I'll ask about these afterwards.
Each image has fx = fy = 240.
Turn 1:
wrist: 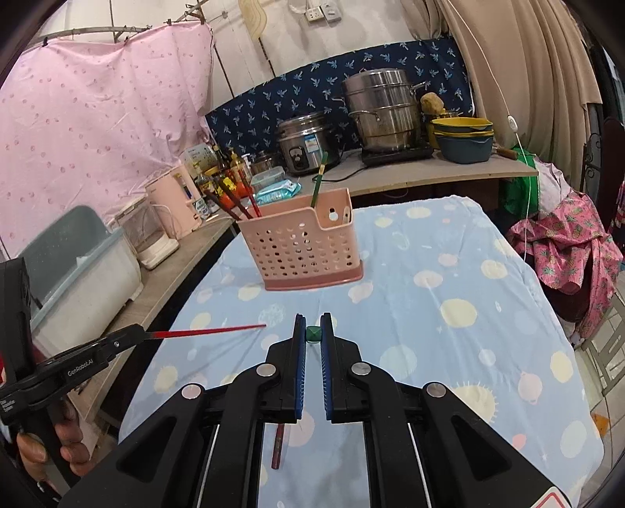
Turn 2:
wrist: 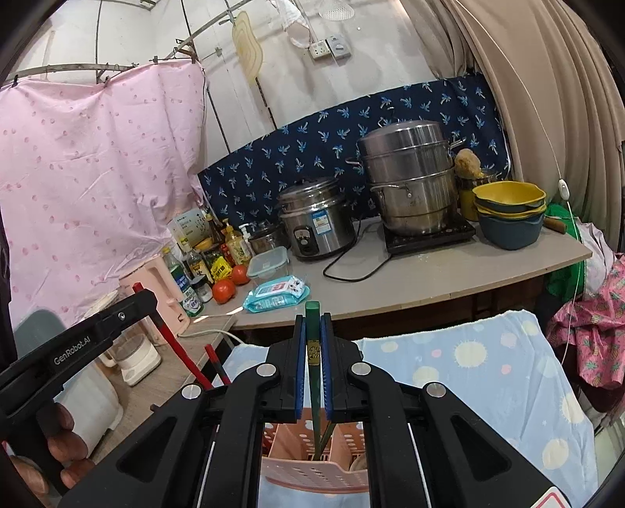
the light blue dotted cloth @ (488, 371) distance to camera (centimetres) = 29.1
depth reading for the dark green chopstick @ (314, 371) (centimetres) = 11.7
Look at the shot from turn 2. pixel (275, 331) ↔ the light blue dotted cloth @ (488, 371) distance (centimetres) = 52.8
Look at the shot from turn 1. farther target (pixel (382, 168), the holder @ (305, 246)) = pixel (382, 168)
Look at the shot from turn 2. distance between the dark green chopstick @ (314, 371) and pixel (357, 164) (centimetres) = 97.0
